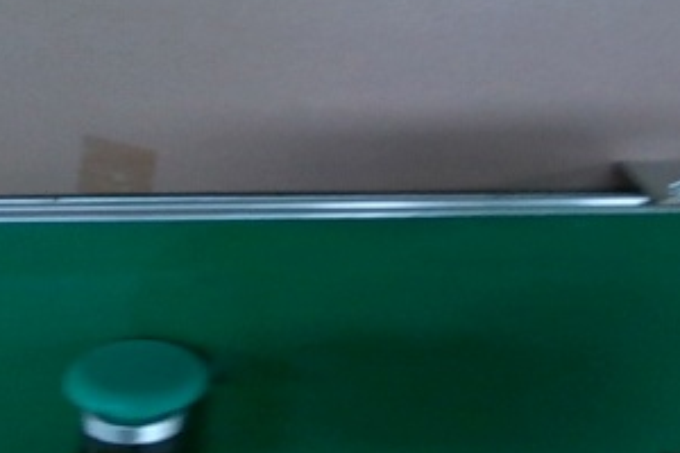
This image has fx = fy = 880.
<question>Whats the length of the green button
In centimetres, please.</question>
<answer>4.2 cm</answer>
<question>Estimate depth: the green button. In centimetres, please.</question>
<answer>26.4 cm</answer>
